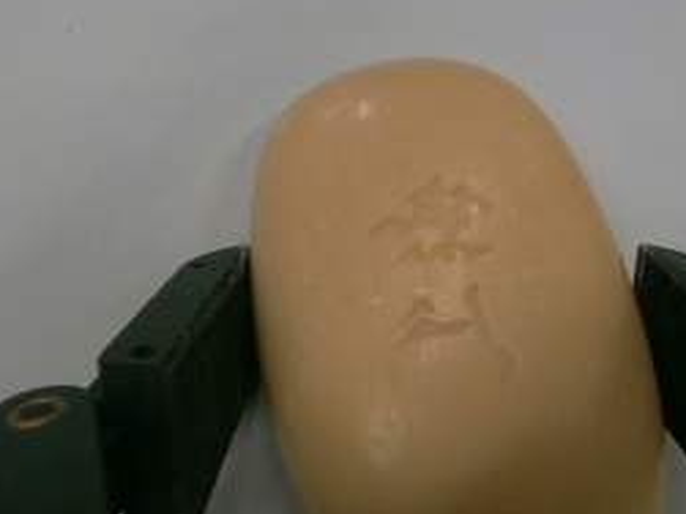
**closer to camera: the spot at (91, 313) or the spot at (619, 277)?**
spot at (619, 277)

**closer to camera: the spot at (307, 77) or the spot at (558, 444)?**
spot at (558, 444)

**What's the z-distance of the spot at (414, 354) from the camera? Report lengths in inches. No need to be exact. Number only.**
3

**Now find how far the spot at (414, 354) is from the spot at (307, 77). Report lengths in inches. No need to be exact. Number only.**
3

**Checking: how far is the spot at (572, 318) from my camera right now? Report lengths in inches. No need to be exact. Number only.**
3

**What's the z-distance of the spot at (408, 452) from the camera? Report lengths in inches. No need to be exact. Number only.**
3

